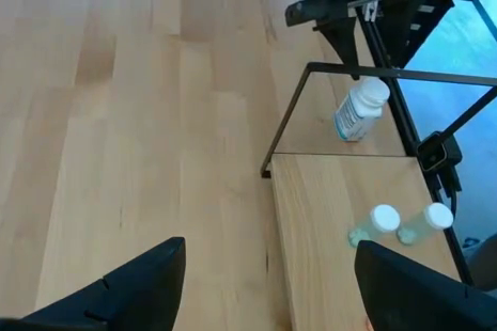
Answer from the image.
The camera sees the small white-capped white medicine bottle located at (383,222) at a depth of 321 millimetres.
The horizontal offset in the image from the tool tip to the small white-capped white medicine bottle located at (383,222) is 122 millimetres right.
